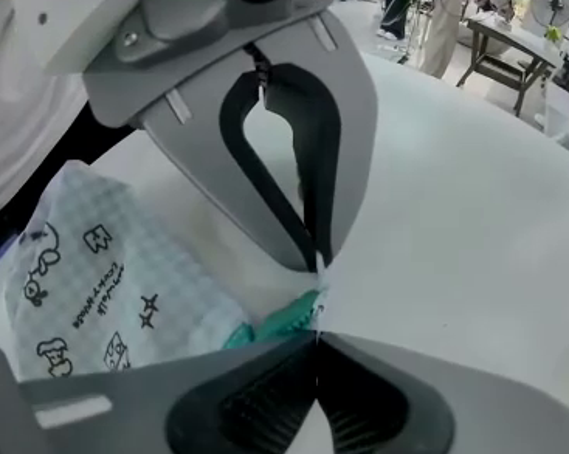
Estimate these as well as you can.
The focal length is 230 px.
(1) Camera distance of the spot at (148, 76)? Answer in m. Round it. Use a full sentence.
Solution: The spot at (148, 76) is at a depth of 0.09m.
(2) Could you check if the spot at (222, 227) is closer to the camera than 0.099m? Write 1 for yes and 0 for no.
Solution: 0
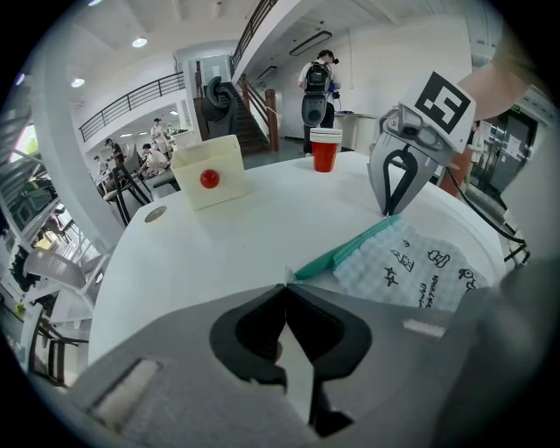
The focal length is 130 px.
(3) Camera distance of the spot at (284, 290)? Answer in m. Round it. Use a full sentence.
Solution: The spot at (284, 290) is at a depth of 0.10m.
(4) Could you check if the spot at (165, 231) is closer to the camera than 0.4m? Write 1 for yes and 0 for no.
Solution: 1
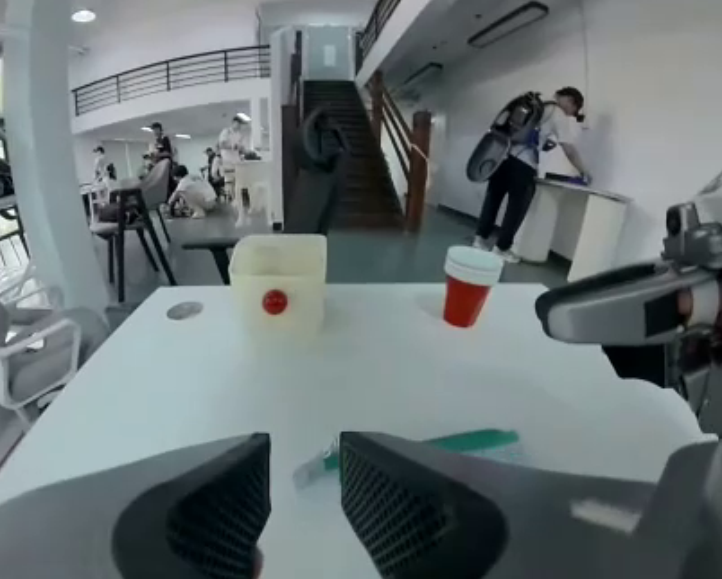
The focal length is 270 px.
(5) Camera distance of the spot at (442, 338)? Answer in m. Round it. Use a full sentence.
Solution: The spot at (442, 338) is at a depth of 0.35m.
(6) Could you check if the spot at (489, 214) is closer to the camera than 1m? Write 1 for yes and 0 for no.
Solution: 0
